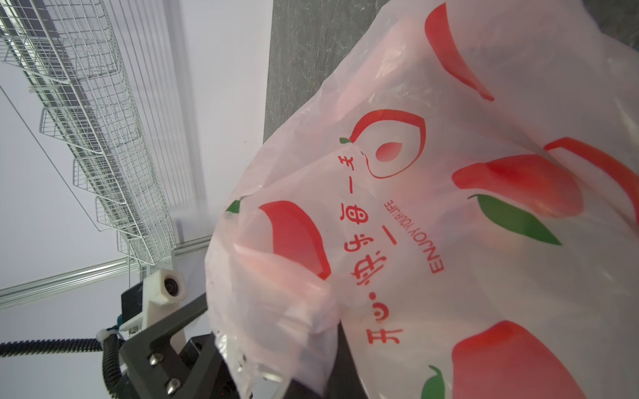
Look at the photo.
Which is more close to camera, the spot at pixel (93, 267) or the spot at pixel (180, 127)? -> spot at pixel (180, 127)
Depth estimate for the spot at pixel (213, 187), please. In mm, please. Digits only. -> 748
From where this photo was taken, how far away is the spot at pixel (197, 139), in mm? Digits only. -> 614
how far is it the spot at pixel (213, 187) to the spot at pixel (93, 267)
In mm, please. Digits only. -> 438
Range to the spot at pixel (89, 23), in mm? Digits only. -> 295
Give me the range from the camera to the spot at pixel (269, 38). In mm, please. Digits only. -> 509
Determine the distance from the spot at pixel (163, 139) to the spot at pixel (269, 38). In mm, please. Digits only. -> 342
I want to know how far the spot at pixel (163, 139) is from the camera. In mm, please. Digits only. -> 580
